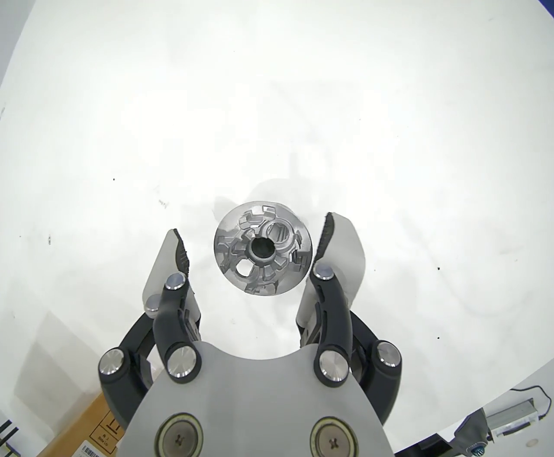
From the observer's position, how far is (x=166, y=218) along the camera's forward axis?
0.612 ft

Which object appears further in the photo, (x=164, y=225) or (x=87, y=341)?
(x=87, y=341)

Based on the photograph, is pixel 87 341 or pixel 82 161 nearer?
pixel 82 161

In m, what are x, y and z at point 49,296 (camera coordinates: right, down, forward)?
(-0.256, 0.088, 0.236)

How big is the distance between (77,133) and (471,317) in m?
0.378

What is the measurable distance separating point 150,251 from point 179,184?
71 mm

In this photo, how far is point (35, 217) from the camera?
8.38 inches

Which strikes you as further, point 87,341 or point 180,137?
point 87,341

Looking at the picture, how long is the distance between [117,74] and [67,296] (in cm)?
24.1

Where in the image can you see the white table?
(277, 108)

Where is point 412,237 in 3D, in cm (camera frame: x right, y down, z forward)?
(11.4, 1.2, 15.6)

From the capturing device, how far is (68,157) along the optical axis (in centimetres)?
19.0

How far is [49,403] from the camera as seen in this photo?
286 mm

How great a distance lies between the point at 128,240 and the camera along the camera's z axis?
0.649 feet

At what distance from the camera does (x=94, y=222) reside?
7.90 inches

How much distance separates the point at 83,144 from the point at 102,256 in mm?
108

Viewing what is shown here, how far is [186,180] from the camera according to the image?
177 millimetres

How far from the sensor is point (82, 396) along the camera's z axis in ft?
0.862
